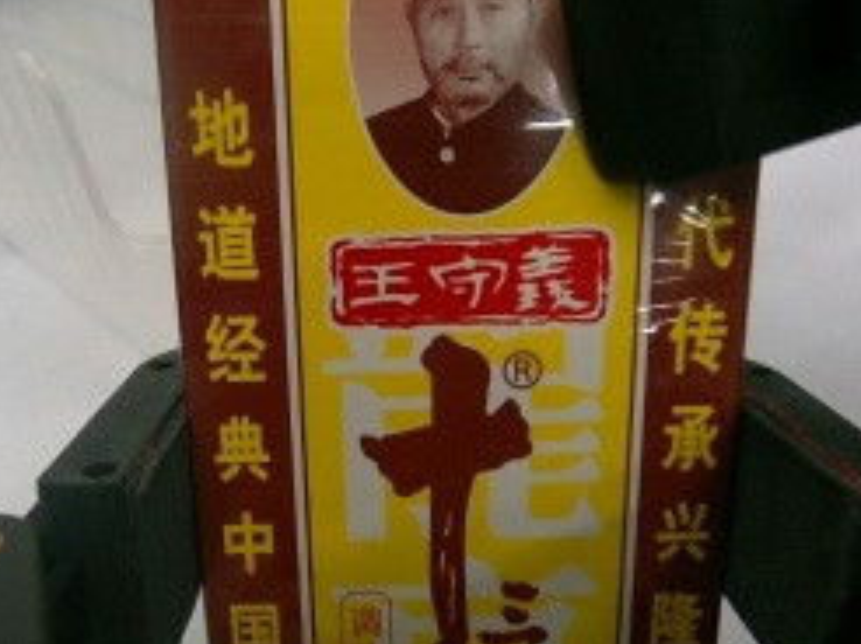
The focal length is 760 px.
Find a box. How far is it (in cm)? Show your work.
Pixel: (463, 323)
Edges: (187, 357), (740, 357)
Size in pixels = 740 - 187 = 553 px
Actual size ≈ 5.6 cm
Distance from the camera = focal length * actual size / size in pixels = 760 * 5.6 / 553 = 7.7 cm
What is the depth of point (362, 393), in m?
0.078
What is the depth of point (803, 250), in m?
0.257
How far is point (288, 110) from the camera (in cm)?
7.1
